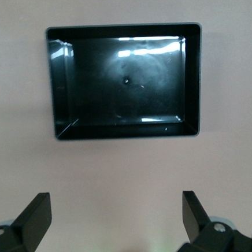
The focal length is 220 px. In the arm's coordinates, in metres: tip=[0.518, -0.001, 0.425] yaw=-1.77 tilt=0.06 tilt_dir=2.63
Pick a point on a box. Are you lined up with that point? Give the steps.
Box: pixel (194, 79)
Where the gripper would land: (128, 108)
Gap right in the picture ≈ 0.151 m
Gap up in the picture ≈ 0.075 m
Picture right, in the arm's axes = (cos(yaw), sin(yaw)) = (cos(-1.77), sin(-1.77)) = (-0.198, -0.980)
Picture up, in the arm's axes = (-sin(yaw), cos(yaw)) = (0.980, -0.198)
Move = gap right × picture right + gap up × picture up = 0.151 × (-0.198, -0.980) + 0.075 × (0.980, -0.198) = (0.044, -0.163) m
Goal = tip + move = (0.518, -0.001) + (0.044, -0.163) = (0.562, -0.164) m
Distance to move = √(0.044² + (-0.163)²) = 0.169 m
Lined up (within 0.02 m)? 0.169 ≥ 0.02, so no
